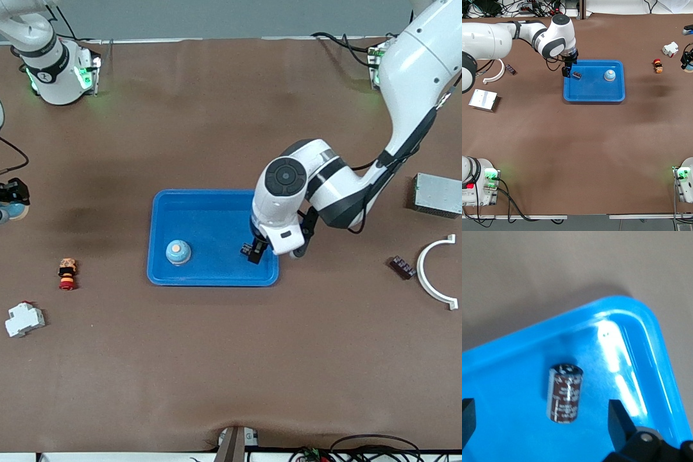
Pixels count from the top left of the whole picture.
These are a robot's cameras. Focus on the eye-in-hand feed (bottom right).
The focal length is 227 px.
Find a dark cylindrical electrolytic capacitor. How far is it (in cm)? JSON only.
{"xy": [565, 394], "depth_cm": 19.4}
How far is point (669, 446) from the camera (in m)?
0.105
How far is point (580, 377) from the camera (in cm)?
19.6
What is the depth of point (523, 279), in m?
0.203
